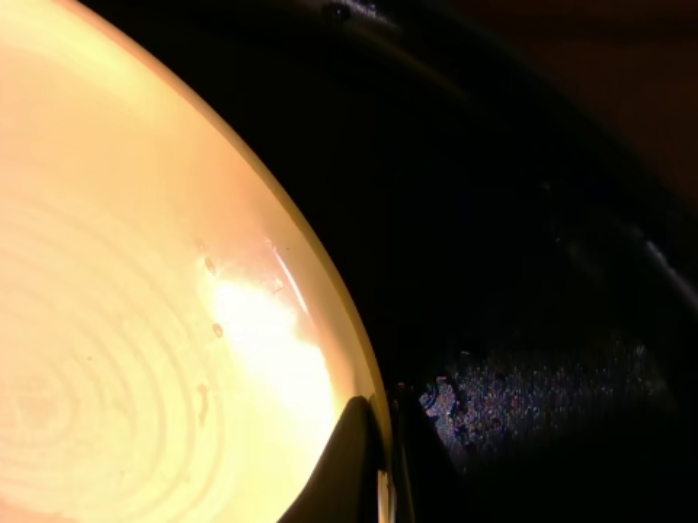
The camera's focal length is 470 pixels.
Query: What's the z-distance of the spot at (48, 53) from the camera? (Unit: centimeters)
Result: The range from the camera to the spot at (48, 53) is 8.4 cm.
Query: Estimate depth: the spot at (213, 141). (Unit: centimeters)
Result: The estimated depth of the spot at (213, 141) from the camera is 8.7 cm.
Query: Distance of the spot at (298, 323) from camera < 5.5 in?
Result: Yes.
